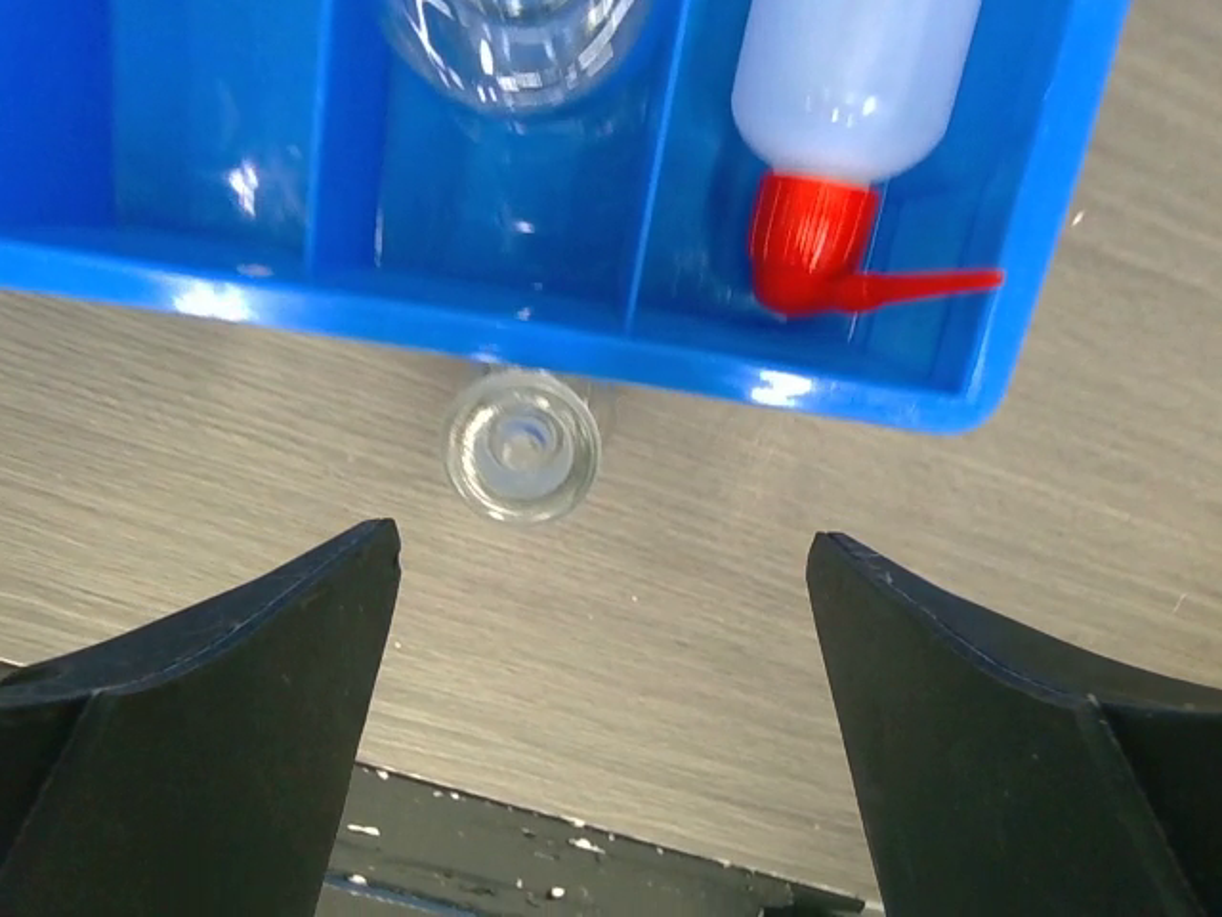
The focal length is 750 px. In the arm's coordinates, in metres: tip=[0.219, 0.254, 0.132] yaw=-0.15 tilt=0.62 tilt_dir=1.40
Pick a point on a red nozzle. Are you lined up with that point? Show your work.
Red nozzle: at (812, 224)
Spot straight below the gripper: (602, 421)
Offset right in the image ≈ 0.057 m
Offset up in the image ≈ 0.065 m
Image right, in the arm's axes = (cos(yaw), sin(yaw)) = (cos(-0.15), sin(-0.15)) = (0.989, -0.149)
Image up, in the arm's axes = (-sin(yaw), cos(yaw)) = (0.149, 0.989)
Move = offset right × image right + offset up × image up = 0.057 × (0.989, -0.149) + 0.065 × (0.149, 0.989) = (0.066, 0.056) m
New position = tip + move = (0.219, 0.254) + (0.066, 0.056) = (0.285, 0.310) m
Distance to move = √(0.066² + 0.056²) = 0.087 m
Lined up (within 0.02 m)? 0.087 ≥ 0.02, so no
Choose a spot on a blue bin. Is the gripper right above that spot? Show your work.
Blue bin: at (239, 161)
Spot straight below the gripper: (602, 421)
Offset right in the image ≈ -0.115 m
Offset up in the image ≈ 0.086 m
Image right, in the arm's axes = (cos(yaw), sin(yaw)) = (cos(-0.15), sin(-0.15)) = (0.989, -0.149)
Image up, in the arm's axes = (-sin(yaw), cos(yaw)) = (0.149, 0.989)
Move = offset right × image right + offset up × image up = -0.115 × (0.989, -0.149) + 0.086 × (0.149, 0.989) = (-0.101, 0.102) m
New position = tip + move = (0.219, 0.254) + (-0.101, 0.102) = (0.118, 0.356) m
Distance to move = √((-0.101)² + 0.102²) = 0.144 m
Lined up (within 0.02 m)? 0.144 ≥ 0.02, so no
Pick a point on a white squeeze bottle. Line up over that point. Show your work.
White squeeze bottle: at (846, 85)
Spot straight below the gripper: (602, 421)
Offset right in the image ≈ 0.061 m
Offset up in the image ≈ 0.099 m
Image right, in the arm's axes = (cos(yaw), sin(yaw)) = (cos(-0.15), sin(-0.15)) = (0.989, -0.149)
Image up, in the arm's axes = (-sin(yaw), cos(yaw)) = (0.149, 0.989)
Move = offset right × image right + offset up × image up = 0.061 × (0.989, -0.149) + 0.099 × (0.149, 0.989) = (0.075, 0.089) m
New position = tip + move = (0.219, 0.254) + (0.075, 0.089) = (0.294, 0.343) m
Distance to move = √(0.075² + 0.089²) = 0.116 m
Already lined up (within 0.02 m)? 0.116 ≥ 0.02, so no
